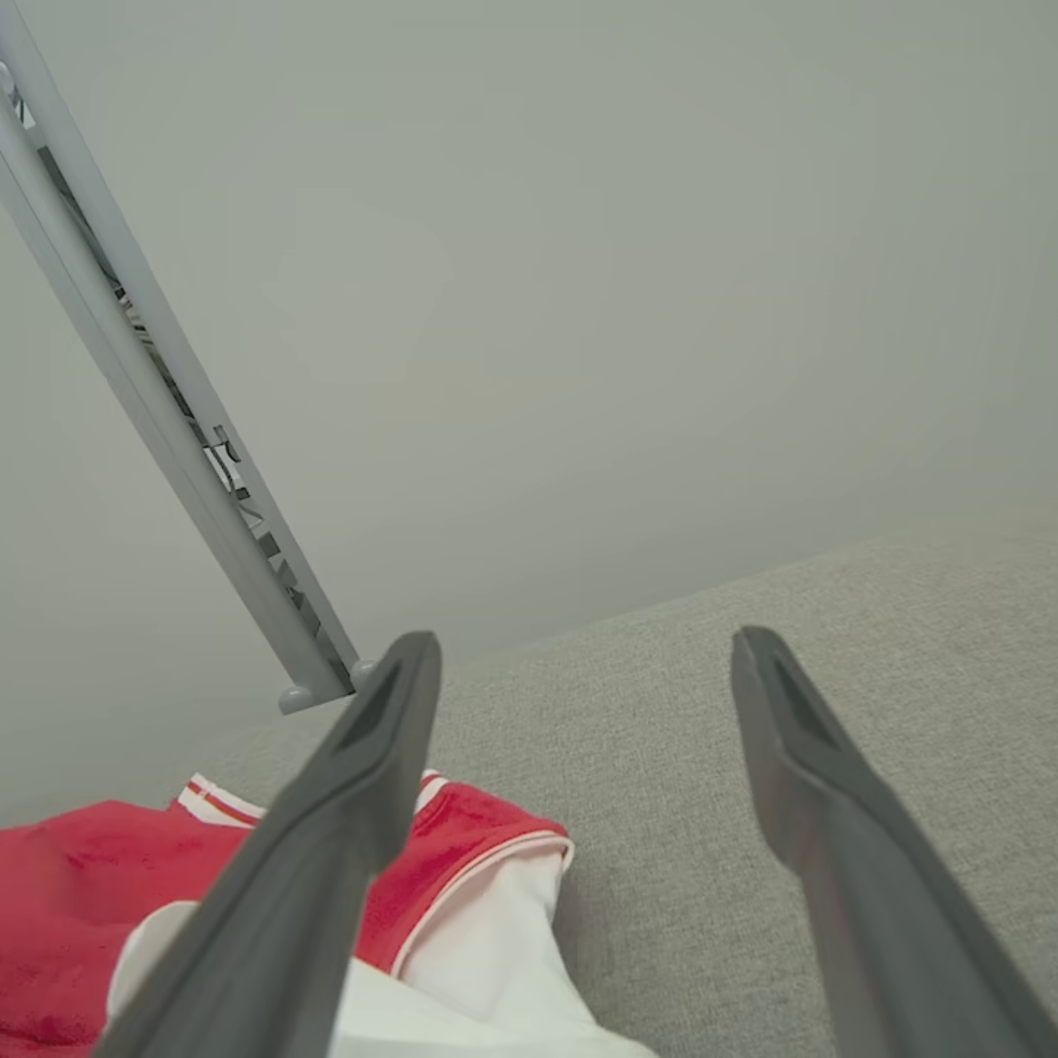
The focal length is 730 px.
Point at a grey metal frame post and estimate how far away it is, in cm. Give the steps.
Position in the image: (71, 229)
Opposite edges: (96, 360), (175, 318)
Size in the image = √((175 − 96)² + (360 − 318)²) = 89 px
True size ≈ 7.1 cm
Depth = focal length × true size / size in the image = 730 × 7.1 / 89 = 58.2 cm
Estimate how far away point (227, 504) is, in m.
0.640
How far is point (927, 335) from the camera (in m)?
0.601
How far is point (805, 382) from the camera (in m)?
0.616
